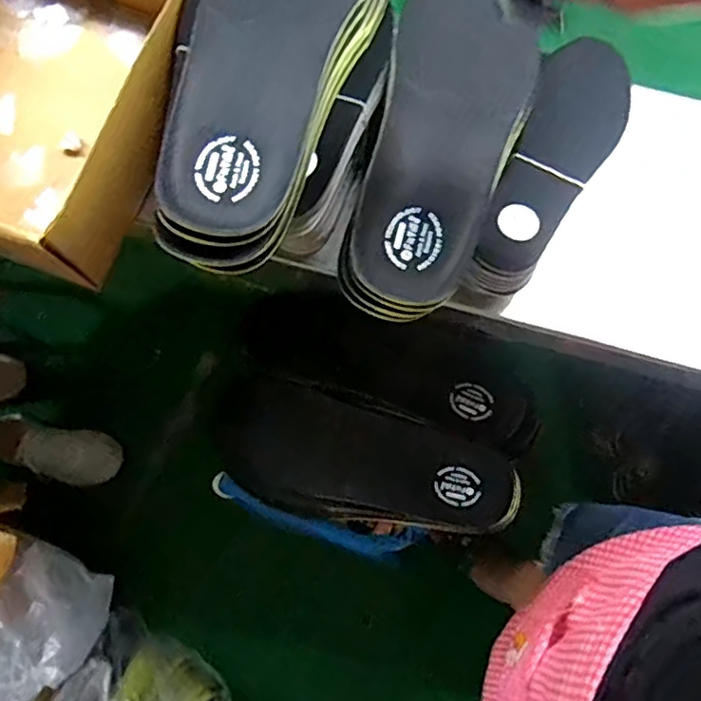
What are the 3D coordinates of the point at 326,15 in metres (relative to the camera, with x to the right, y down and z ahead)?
(-0.016, -0.218, 0.389)

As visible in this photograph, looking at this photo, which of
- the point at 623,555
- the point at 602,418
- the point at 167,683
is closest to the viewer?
the point at 623,555

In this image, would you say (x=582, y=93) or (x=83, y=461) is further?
(x=83, y=461)

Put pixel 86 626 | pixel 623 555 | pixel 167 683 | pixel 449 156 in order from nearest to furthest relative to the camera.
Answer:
pixel 449 156 → pixel 623 555 → pixel 86 626 → pixel 167 683

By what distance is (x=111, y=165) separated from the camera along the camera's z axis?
1.361 ft

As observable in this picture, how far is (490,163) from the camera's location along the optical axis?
1.381ft

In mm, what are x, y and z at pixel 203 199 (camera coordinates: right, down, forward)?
(-81, -84, 331)

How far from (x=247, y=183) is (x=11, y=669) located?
0.619 meters

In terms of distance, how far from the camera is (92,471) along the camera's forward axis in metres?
1.095

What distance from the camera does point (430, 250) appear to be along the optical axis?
383mm

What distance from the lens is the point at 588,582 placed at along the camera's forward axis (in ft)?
1.671

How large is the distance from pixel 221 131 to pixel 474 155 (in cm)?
17.7

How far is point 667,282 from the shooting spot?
60.0 cm

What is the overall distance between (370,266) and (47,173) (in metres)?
0.298

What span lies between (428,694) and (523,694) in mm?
664

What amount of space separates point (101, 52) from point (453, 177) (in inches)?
13.01

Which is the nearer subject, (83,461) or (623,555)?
(623,555)

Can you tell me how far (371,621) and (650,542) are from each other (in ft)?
2.509

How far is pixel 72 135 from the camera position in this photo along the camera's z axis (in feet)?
1.578

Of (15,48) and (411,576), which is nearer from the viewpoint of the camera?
(15,48)

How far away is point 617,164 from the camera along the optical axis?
569 millimetres

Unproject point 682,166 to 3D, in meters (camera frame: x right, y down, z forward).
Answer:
(0.297, -0.166, 0.557)

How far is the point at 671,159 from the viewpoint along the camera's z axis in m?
0.554
